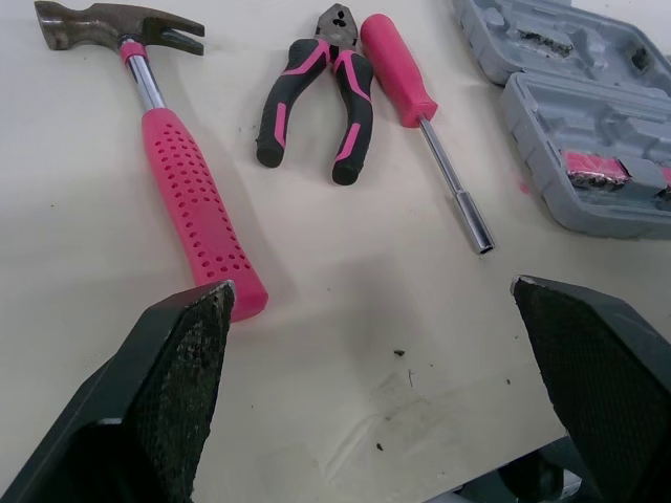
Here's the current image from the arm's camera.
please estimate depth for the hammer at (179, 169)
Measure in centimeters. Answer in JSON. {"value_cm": 15.9}
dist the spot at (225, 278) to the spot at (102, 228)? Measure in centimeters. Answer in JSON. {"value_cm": 5.1}
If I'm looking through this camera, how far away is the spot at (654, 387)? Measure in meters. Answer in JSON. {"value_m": 0.060}
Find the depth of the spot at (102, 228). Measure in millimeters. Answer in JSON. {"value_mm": 148}
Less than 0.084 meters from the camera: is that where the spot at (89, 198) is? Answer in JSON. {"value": false}
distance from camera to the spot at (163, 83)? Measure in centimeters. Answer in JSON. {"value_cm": 19.6}
